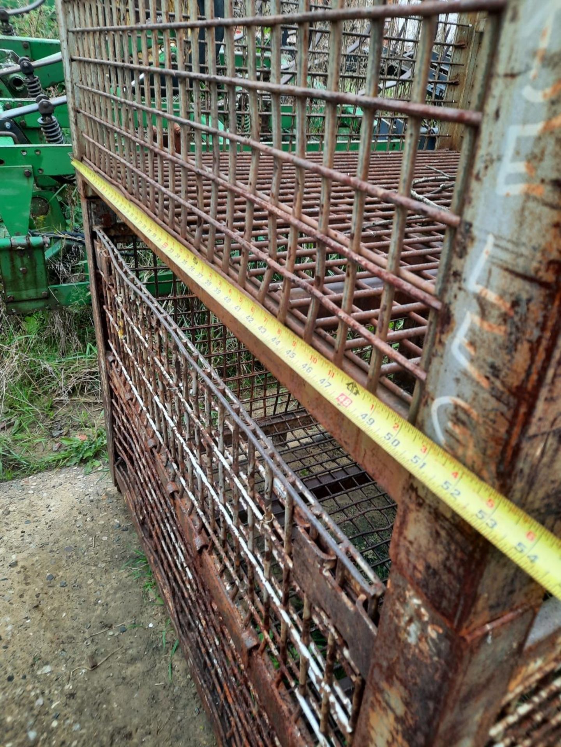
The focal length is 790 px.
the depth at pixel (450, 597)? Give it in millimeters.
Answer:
Roughly 774 mm.
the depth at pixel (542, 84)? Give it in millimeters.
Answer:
Roughly 677 mm.
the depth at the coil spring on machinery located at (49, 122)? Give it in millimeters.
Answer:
Roughly 2283 mm.
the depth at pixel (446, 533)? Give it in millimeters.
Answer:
Roughly 769 mm.
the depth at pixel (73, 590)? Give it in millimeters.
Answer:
Roughly 1645 mm.
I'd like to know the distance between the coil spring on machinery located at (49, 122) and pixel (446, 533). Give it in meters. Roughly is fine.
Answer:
approx 1.94 m
